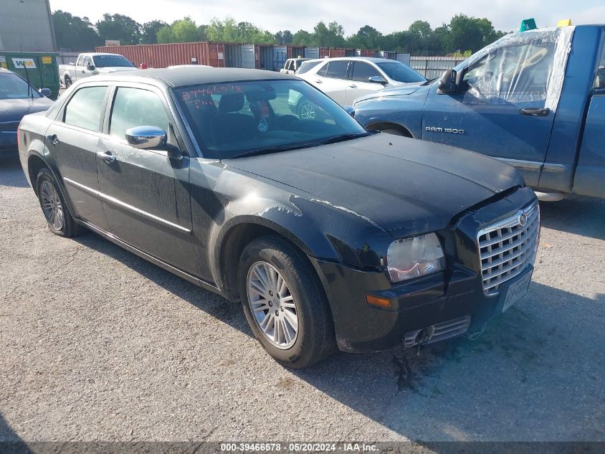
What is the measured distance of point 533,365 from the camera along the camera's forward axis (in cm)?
294

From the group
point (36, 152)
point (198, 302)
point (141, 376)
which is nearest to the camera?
point (141, 376)

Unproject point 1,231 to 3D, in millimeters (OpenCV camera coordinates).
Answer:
(-3288, 47, 5428)

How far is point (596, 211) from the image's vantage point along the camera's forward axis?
578 cm

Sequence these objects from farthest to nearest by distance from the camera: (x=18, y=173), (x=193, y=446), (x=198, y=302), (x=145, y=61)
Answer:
(x=145, y=61), (x=18, y=173), (x=198, y=302), (x=193, y=446)

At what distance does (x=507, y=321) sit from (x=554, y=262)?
4.28 ft

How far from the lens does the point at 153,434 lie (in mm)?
2477

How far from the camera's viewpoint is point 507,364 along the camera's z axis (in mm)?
2946

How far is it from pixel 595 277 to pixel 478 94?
8.03 ft

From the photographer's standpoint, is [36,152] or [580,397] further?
[36,152]

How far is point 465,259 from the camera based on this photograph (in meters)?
2.54

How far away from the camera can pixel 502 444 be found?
2.35 metres

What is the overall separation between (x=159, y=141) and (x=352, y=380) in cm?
192

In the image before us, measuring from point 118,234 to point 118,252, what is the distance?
0.75 m

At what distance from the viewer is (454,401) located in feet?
8.71

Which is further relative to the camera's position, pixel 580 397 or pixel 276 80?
pixel 276 80

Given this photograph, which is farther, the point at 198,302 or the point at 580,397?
the point at 198,302

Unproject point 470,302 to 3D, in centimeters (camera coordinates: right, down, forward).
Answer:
(88, 39, 258)

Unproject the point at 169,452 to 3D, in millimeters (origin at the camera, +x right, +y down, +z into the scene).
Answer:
(-632, 1073, 2358)

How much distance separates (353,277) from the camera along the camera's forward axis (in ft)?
7.95

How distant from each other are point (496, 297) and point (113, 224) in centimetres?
300

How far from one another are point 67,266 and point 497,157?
4.50 m

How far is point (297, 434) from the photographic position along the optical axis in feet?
8.05
